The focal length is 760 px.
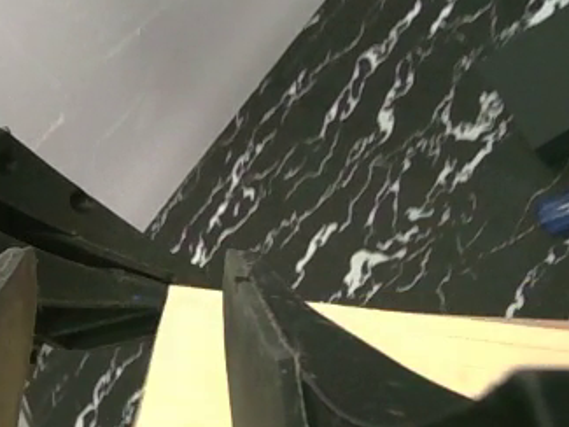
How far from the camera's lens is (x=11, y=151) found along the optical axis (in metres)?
0.244

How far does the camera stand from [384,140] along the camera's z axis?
2.237 ft

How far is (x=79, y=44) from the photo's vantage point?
0.732m

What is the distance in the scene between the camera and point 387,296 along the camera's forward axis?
613 mm

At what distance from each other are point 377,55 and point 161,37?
0.222 m

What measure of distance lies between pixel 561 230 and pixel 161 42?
1.418 feet

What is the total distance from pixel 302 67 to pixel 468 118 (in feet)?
0.680

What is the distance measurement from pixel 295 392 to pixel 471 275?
0.518m

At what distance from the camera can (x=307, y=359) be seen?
0.090 metres

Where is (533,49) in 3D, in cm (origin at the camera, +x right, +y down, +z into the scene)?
(18.5, -12.5, 60.4)

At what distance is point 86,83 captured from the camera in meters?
0.756

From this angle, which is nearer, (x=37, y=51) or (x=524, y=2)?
(x=524, y=2)

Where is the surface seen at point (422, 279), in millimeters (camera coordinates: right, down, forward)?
(102, 49, 603)

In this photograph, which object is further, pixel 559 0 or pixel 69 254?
pixel 559 0

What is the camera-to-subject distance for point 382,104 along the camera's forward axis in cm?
70.1

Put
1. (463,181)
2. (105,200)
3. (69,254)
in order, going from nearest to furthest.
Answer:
(69,254)
(463,181)
(105,200)

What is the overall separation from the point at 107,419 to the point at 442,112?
42.4 cm

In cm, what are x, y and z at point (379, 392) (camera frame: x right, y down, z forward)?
(0.9, 1.8, 7.9)

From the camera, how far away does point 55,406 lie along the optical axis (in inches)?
30.99

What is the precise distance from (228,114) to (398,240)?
279mm

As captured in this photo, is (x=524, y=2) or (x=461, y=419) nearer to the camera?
(x=461, y=419)

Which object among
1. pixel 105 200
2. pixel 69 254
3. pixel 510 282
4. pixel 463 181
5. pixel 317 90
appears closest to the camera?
pixel 69 254

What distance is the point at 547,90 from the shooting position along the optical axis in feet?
1.910
